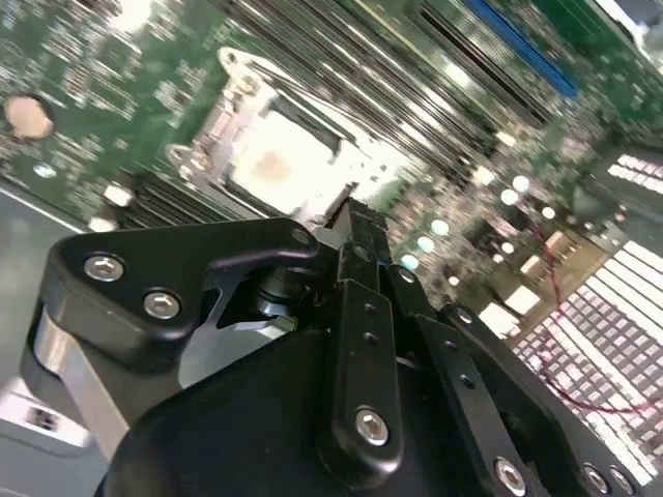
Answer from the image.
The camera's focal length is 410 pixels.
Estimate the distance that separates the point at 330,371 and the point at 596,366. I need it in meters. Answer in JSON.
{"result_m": 0.173}
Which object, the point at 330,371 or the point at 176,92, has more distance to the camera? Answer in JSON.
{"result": "point at 176,92"}
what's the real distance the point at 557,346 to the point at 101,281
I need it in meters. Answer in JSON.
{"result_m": 0.218}
